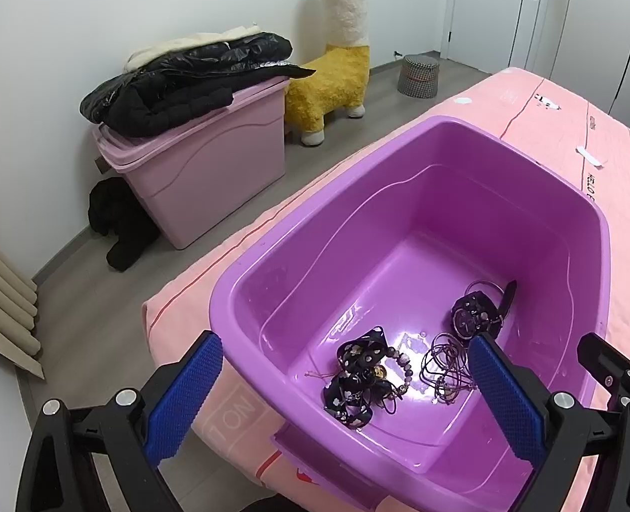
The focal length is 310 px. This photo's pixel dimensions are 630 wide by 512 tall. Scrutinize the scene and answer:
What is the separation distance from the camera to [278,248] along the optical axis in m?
0.205

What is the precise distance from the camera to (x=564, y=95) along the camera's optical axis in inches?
33.52

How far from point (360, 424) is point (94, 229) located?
139.1 centimetres

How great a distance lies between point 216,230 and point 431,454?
1067 millimetres

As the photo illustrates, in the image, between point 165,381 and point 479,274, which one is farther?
point 479,274

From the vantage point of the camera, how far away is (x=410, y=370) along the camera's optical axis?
0.322 m

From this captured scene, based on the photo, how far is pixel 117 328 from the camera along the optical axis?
91.8 cm

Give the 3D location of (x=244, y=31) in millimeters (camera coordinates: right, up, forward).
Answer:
(-286, 821, 893)

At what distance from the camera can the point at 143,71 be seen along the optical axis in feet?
2.372

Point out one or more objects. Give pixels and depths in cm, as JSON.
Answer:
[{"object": "purple tub", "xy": [591, 223], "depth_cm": 23.8}]

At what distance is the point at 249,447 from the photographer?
0.273 meters

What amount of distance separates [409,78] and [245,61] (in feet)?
4.197

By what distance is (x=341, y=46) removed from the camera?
131.7 cm

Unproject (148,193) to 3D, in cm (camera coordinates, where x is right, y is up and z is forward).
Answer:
(-52.4, 18.9, 84.5)

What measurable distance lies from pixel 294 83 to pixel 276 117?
0.881ft

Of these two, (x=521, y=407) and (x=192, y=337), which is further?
(x=192, y=337)

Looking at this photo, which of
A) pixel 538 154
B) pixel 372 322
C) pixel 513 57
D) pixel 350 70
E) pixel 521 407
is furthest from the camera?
pixel 513 57

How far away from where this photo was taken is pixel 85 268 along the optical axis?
3.561 feet
